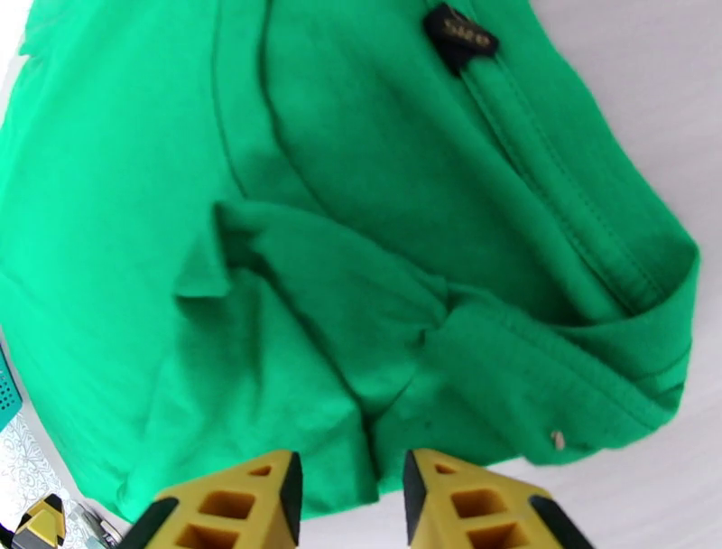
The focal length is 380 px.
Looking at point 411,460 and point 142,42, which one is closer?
point 411,460

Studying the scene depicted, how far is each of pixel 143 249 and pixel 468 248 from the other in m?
0.123

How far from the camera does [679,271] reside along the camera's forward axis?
68mm

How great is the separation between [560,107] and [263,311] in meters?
0.096

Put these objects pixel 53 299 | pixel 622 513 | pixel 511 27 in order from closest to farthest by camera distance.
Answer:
pixel 511 27 → pixel 622 513 → pixel 53 299

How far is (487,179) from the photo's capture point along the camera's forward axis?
0.263 feet

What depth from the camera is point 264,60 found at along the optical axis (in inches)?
3.65

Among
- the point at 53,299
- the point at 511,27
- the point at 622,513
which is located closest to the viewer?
the point at 511,27

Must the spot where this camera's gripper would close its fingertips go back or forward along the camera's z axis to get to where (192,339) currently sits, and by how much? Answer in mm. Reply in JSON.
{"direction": "forward", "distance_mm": 26}

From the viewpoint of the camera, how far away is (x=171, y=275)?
0.427 feet

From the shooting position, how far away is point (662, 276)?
7.0cm

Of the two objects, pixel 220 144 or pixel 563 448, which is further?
pixel 220 144

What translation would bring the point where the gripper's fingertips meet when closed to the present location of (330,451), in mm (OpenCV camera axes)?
(-12, 7, 23)

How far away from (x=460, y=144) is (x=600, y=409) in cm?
7.0

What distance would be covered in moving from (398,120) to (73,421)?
365 millimetres

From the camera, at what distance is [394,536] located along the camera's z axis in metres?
0.129

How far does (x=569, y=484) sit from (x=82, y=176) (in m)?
0.238

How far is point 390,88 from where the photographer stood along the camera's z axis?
82 millimetres

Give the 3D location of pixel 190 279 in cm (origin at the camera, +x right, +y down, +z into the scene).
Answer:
(-5.2, 0.1, 10.9)

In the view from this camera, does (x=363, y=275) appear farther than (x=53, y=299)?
No

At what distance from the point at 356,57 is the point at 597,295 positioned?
0.082m

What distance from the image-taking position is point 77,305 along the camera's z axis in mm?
173

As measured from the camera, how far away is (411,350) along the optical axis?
0.095 meters

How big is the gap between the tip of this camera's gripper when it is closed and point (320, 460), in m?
0.032

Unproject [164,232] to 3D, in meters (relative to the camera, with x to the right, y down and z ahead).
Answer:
(-0.072, -0.016, 0.126)

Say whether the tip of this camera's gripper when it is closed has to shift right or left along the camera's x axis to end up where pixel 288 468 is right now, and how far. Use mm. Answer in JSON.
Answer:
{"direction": "left", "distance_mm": 19}

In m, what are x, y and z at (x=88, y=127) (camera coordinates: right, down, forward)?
(-0.125, -0.069, 0.128)
